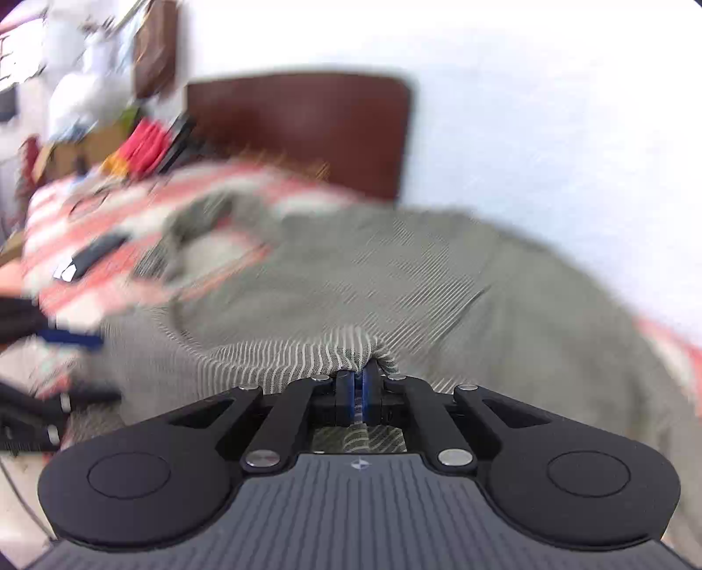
**Question:** Tell me whether the spot at pixel [249, 170] is closer to the camera than the spot at pixel [309, 115]. (Y/N)
**Answer:** N.

**Question:** Tell me whether the spot at pixel [441, 109] is closer to the camera than the spot at pixel [374, 129]. (Y/N)
**Answer:** Y.

**Question:** Tell me whether the spot at pixel [403, 228] is closer to the camera than the spot at pixel [188, 168]. (Y/N)
**Answer:** Y.

**Question:** Please determine how far apart the spot at pixel [374, 129] and the spot at pixel [188, 168] are. Report lengths in cm.
**Answer:** Roughly 54.0 centimeters.

**Question:** Compute the depth of the spot at pixel [334, 254] in camera coordinates. Report lengths in cm.
**Answer:** Roughly 41.4 centimeters.

**Question:** Distance, the spot at pixel [441, 109] to the spot at pixel [403, 228] (cm)?
**Answer:** Roughly 22.0 centimeters.

**Question:** Give the 3D distance separating the spot at pixel [309, 115] and the spot at pixel [249, 170]. Report lengths in cm.
**Answer:** Roughly 22.1 centimeters.

